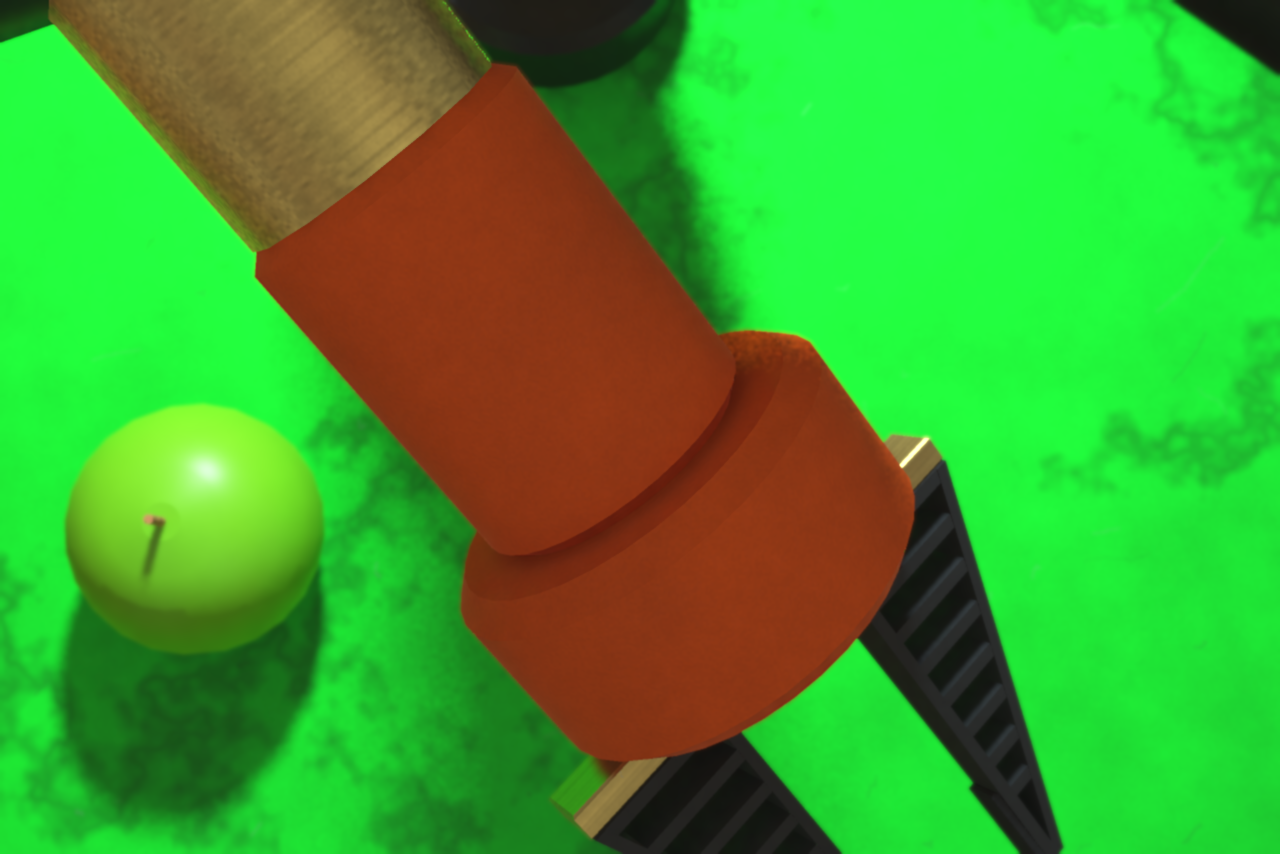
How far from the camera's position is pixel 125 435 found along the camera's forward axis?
39.1cm

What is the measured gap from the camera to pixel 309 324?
22.7cm

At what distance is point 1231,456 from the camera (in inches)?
17.52

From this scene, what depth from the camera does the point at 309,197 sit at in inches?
8.38

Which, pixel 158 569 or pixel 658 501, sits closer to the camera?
pixel 658 501

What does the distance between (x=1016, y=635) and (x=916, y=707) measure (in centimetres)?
15.6

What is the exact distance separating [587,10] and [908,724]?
0.23m

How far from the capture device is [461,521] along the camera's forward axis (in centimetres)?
44.1

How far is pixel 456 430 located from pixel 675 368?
0.04 meters

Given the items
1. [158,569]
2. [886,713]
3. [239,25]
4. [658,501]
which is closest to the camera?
[239,25]

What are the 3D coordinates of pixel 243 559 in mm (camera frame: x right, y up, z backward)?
(-104, -35, -382)

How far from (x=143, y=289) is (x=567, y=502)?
10.52 inches

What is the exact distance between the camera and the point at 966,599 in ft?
0.95

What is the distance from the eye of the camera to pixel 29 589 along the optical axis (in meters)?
0.44

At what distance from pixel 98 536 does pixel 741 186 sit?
0.708 ft

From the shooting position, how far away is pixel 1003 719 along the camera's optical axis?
29.7 cm

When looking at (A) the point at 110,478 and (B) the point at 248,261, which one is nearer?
(A) the point at 110,478

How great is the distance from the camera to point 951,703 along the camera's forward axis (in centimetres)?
28.6

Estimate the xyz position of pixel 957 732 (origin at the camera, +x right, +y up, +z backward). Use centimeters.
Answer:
(6.3, -6.0, -28.7)

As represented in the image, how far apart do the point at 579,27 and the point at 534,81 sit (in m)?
0.03

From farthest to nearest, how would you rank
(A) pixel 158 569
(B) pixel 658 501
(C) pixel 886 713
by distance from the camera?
(C) pixel 886 713
(A) pixel 158 569
(B) pixel 658 501

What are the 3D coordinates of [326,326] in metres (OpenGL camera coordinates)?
(-0.048, 0.015, -0.224)
